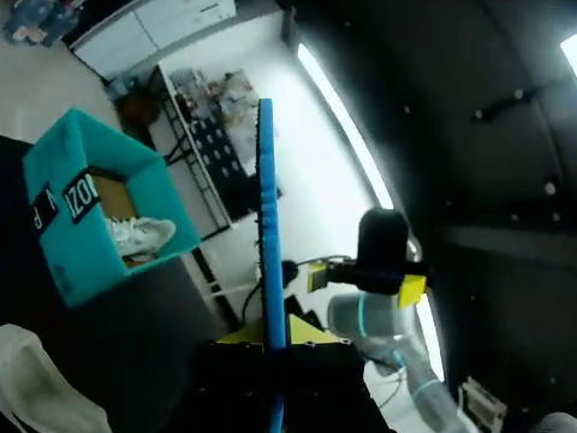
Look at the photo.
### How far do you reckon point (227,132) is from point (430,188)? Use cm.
Around 268.6 centimetres.

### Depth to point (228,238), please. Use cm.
Around 310.5 centimetres.

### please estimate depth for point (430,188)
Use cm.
Around 302.7 centimetres.

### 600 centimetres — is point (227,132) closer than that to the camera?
Yes.

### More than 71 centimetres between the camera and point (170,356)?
No.

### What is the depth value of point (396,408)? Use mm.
Around 3152 millimetres.

